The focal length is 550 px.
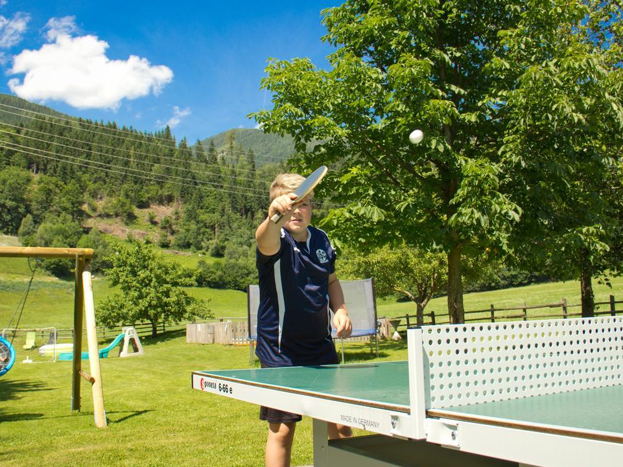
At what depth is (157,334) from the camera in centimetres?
3500

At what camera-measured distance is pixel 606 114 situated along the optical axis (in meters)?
11.3

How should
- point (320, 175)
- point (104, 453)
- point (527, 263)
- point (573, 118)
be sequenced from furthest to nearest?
1. point (527, 263)
2. point (573, 118)
3. point (104, 453)
4. point (320, 175)

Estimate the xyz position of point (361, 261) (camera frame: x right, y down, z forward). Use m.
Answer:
(2.62, 1.47, 28.89)

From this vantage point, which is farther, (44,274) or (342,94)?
(44,274)

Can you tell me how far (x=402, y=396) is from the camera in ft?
6.37

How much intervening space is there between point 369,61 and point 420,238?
455 centimetres

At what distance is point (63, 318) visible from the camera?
5367cm

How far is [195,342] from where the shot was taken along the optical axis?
92.9ft

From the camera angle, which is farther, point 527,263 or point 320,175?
point 527,263

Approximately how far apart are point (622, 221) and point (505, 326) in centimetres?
1763

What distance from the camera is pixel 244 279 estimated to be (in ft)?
249

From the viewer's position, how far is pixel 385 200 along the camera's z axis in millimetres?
11959

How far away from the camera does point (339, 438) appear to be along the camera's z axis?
2765mm

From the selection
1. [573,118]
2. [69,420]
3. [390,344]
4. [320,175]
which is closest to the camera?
[320,175]

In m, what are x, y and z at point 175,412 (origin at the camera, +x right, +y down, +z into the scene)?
(-2.06, 2.72, 8.25)

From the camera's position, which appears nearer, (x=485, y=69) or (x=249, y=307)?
(x=485, y=69)

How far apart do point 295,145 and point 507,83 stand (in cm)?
507

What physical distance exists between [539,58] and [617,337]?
1106 centimetres

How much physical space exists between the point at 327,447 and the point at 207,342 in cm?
2615

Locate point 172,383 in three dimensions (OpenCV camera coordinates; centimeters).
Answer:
(-324, 348, 1269)

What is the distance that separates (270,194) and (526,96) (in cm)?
924

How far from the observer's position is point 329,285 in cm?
357
